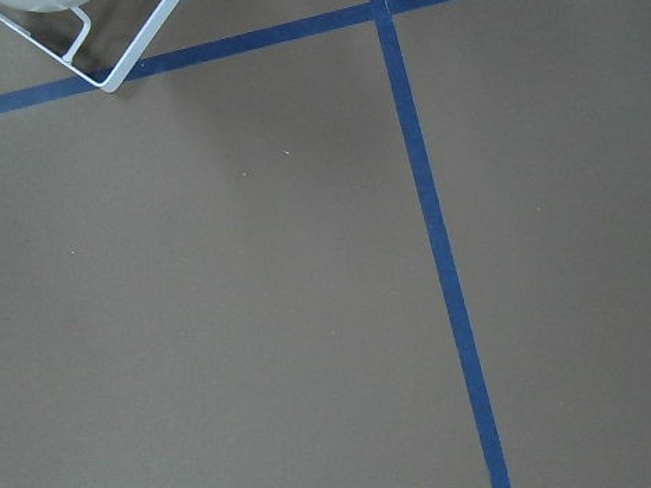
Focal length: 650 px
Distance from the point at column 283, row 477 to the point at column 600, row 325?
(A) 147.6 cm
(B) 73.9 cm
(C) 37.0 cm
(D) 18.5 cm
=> (D) 18.5 cm
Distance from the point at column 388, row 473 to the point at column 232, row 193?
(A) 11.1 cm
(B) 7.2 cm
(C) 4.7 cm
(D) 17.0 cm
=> (D) 17.0 cm
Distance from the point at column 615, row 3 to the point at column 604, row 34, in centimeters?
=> 1.8 cm
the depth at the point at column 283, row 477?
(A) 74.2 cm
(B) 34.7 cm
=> (B) 34.7 cm
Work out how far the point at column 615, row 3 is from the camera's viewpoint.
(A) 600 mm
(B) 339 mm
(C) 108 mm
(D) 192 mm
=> (B) 339 mm
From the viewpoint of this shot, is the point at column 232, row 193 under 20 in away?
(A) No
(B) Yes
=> (B) Yes
